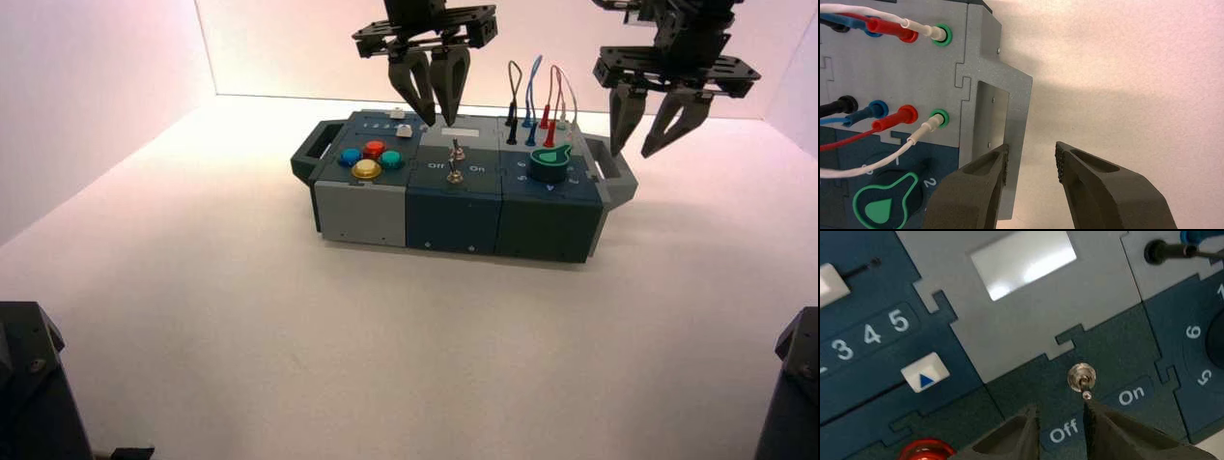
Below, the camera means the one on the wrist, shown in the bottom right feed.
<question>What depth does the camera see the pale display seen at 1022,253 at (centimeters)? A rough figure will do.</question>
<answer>In this image, the depth of the pale display seen at 1022,253 is roughly 16 cm.</answer>
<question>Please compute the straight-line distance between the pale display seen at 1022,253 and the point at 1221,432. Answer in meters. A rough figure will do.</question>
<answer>Measured in 3D, the distance from the pale display seen at 1022,253 to the point at 1221,432 is 0.29 m.</answer>
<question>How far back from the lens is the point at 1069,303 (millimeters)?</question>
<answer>The distance from the camera to the point at 1069,303 is 171 mm.</answer>
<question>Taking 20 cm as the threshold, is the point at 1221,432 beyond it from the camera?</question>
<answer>Yes.</answer>
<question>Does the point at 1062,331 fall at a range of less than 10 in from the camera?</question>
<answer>Yes.</answer>
